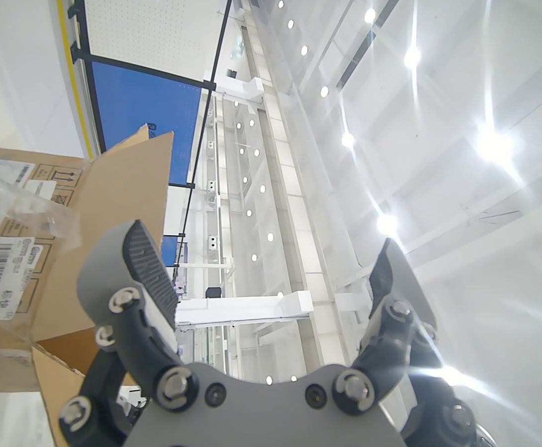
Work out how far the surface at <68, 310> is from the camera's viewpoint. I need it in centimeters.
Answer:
Estimated at 19 cm.
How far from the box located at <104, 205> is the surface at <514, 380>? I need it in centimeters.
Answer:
Somewhere around 458 cm.
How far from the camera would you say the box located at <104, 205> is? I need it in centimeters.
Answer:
Looks like 24 cm.
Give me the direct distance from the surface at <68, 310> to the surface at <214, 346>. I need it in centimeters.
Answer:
Best guess: 712 cm.
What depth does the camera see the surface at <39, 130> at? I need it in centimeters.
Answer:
That's 150 cm.
